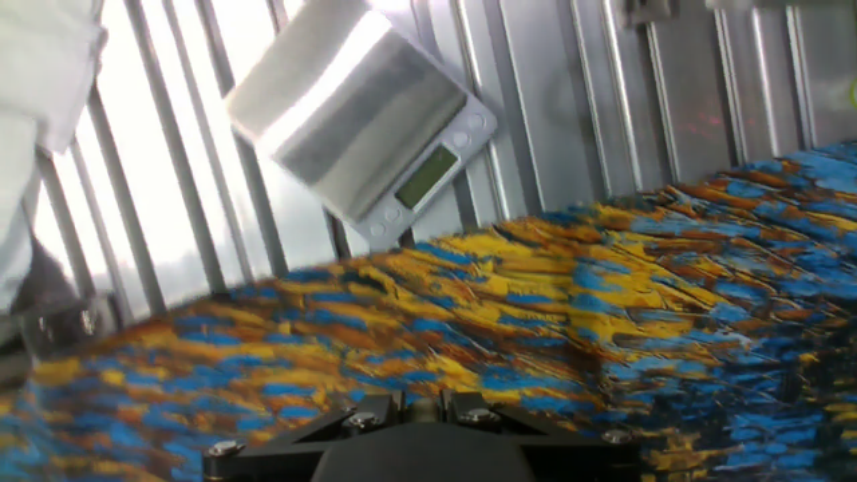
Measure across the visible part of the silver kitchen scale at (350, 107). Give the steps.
Physical size ~ 12.1 cm
Edges: (274, 42), (444, 188)
Apparent size = sqrt((444 - 274)**2 + (188 - 42)**2) = 224 px
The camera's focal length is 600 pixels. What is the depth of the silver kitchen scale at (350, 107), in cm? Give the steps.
Distance from the camera = focal length * physical size / apparent size = 600 * 12.1 / 224 = 32.4 cm
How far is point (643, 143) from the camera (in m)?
0.35
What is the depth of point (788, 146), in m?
0.35
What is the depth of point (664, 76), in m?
0.34
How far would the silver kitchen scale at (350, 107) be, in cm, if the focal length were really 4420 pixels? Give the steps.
Distance from the camera = focal length * physical size / apparent size = 4420 * 12.1 / 224 = 238.8 cm
